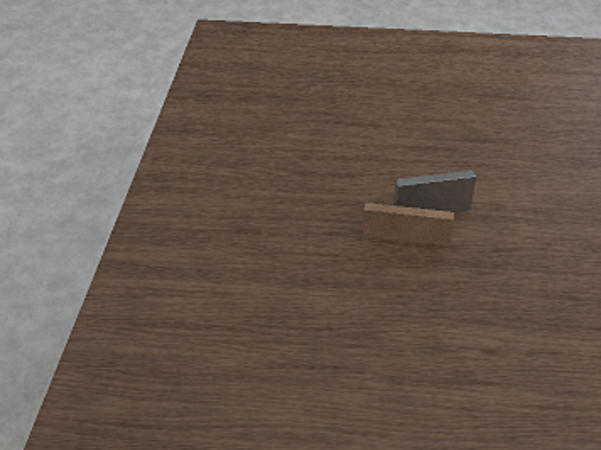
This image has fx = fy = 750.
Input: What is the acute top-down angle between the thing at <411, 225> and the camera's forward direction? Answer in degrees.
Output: 79°
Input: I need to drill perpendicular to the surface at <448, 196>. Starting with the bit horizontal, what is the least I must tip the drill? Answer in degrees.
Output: 0°
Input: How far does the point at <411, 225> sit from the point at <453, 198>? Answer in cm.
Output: 9.8 centimeters
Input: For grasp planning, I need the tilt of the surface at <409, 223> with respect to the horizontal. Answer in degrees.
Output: 88°
